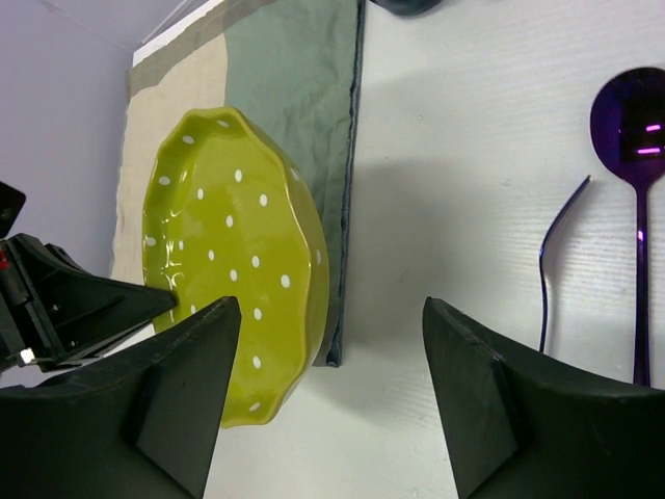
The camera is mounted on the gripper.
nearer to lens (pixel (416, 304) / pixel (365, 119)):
pixel (416, 304)
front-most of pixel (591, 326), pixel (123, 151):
pixel (591, 326)
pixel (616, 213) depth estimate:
21 cm
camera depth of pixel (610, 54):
22 cm
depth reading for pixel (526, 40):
25 cm
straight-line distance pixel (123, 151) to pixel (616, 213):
73 cm
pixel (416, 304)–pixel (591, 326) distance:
11 cm
